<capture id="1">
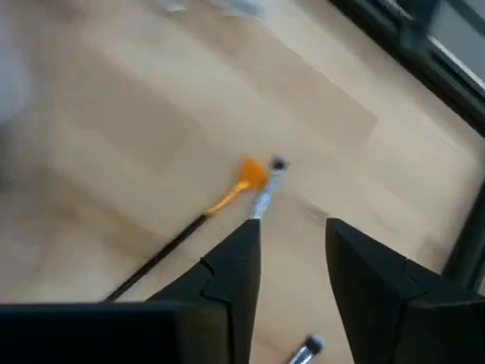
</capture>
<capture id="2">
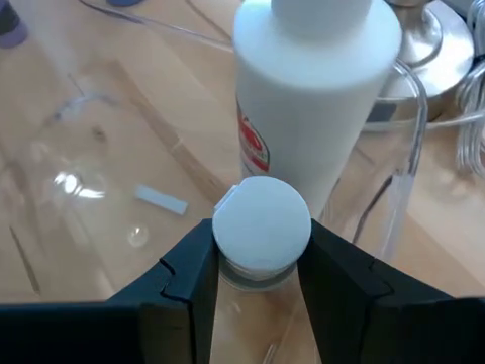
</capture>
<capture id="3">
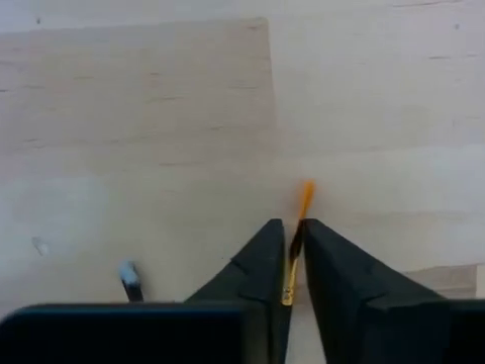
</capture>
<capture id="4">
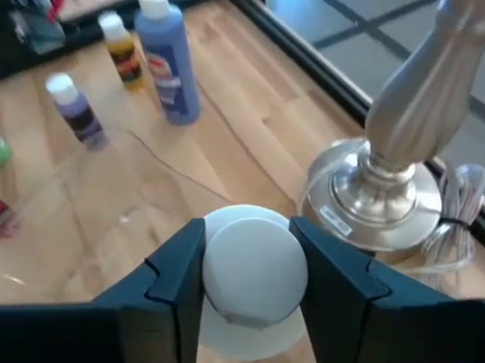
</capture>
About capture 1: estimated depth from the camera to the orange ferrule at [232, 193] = 23.0 cm.
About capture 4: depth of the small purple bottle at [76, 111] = 36.4 cm.
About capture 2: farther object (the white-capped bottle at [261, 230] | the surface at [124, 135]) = The surface at [124, 135].
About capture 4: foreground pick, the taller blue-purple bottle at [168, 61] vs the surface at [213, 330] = The surface at [213, 330].
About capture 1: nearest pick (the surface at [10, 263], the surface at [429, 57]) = The surface at [10, 263].
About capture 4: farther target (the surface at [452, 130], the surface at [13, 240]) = The surface at [13, 240].
